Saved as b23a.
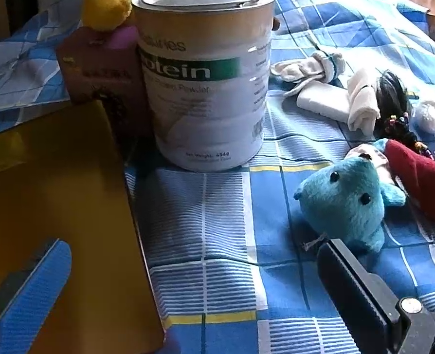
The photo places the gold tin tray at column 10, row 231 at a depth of 251 mm.
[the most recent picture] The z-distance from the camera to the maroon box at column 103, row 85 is 293 mm.
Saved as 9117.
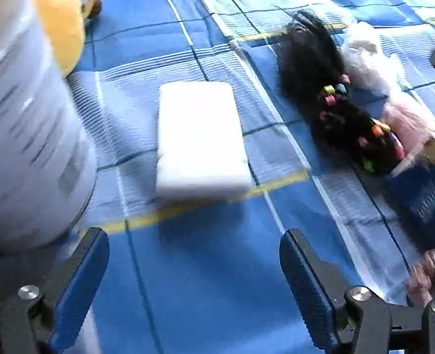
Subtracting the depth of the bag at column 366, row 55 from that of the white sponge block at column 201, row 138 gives -43 mm.
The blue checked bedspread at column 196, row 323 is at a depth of 158 mm.
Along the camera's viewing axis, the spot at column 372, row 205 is 199 mm out.
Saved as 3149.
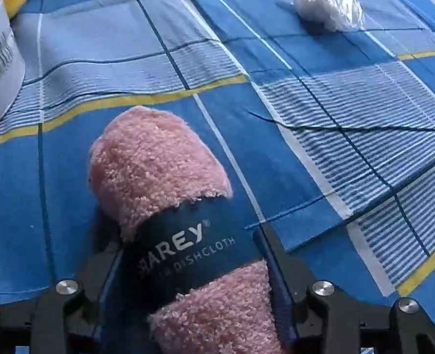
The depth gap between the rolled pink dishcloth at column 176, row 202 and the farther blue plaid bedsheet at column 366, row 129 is 78 mm.
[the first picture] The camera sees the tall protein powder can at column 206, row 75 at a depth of 223 mm.
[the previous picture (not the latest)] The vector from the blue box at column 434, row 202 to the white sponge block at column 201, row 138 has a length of 171 mm.
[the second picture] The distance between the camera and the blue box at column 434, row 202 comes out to 169 mm.
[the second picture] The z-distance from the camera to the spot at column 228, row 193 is 182 mm.
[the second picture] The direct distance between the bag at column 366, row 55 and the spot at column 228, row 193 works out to 187 mm.
